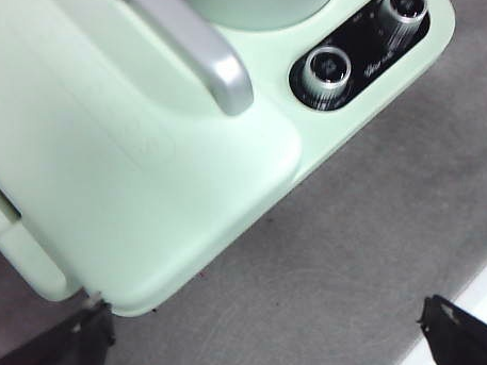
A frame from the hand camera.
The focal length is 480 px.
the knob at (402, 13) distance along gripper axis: 0.284m
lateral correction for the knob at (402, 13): right
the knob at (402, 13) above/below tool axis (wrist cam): 0.073m up
